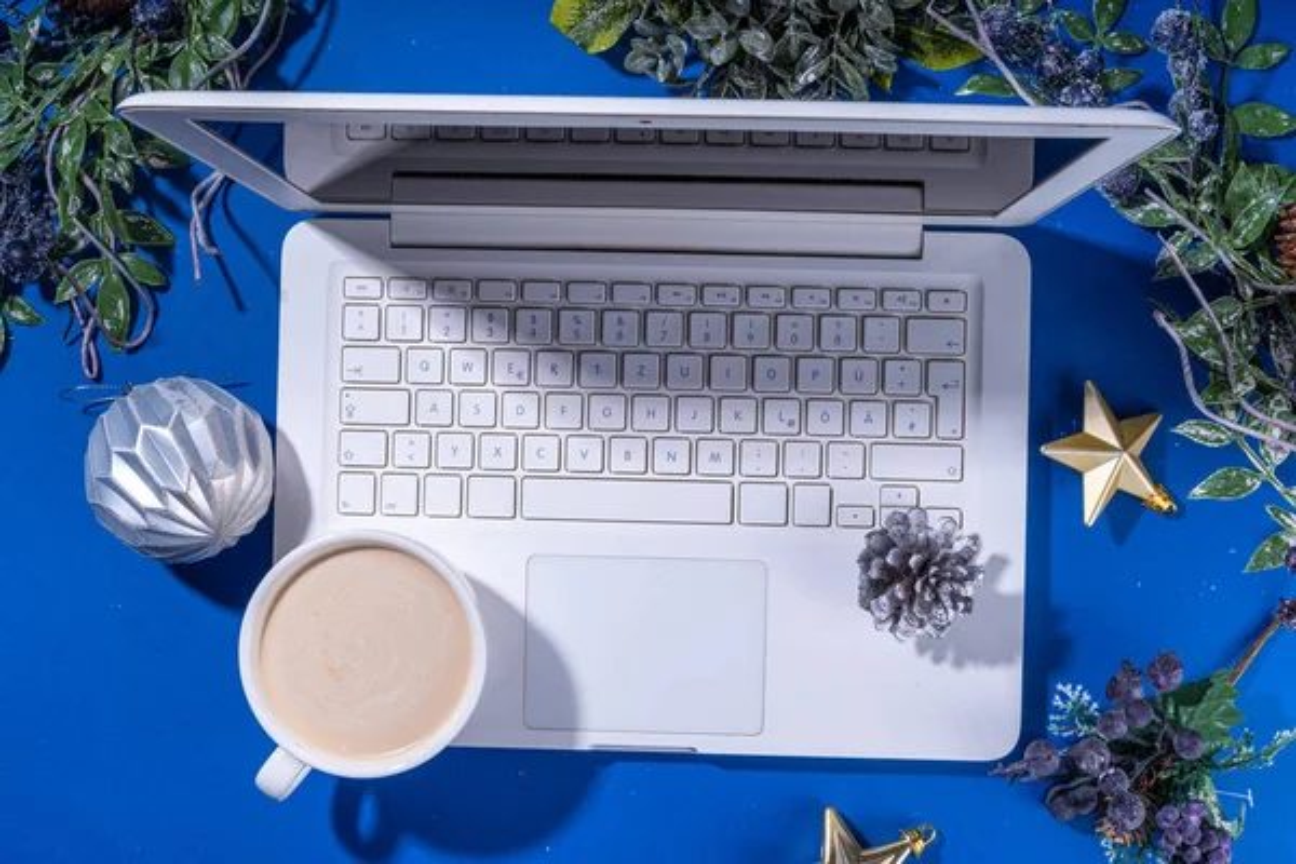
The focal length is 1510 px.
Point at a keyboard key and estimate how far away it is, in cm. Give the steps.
Location: (627, 502)
Endpoints: (523, 497), (731, 504)
Size in pixels = √((731 - 523)² + (504 - 497)²) = 208 px
True size ≈ 8.3 cm
Depth = focal length × true size / size in pixels = 1510 × 8.3 / 208 = 60.3 cm
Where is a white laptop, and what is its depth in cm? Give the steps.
Location: (666, 387)
Endpoints: (122, 111), (1020, 517)
Size in pixels = √((1020 - 122)² + (517 - 111)²) = 986 px
True size ≈ 39.4 cm
Depth = focal length × true size / size in pixels = 1510 × 39.4 / 986 = 60.3 cm
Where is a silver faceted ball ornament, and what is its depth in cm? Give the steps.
Location: (180, 469)
Endpoints: (87, 465), (273, 474)
Size in pixels = √((273 - 87)² + (474 - 465)²) = 186 px
True size ≈ 7.2 cm
Depth = focal length × true size / size in pixels = 1510 × 7.2 / 186 = 58.5 cm
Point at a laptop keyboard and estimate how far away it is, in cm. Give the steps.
Location: (646, 400)
Endpoints: (340, 396), (962, 405)
Size in pixels = √((962 - 340)² + (405 - 396)²) = 622 px
True size ≈ 24.9 cm
Depth = focal length × true size / size in pixels = 1510 × 24.9 / 622 = 60.4 cm
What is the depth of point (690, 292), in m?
0.60
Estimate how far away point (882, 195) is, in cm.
58.7
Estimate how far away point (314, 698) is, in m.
0.58
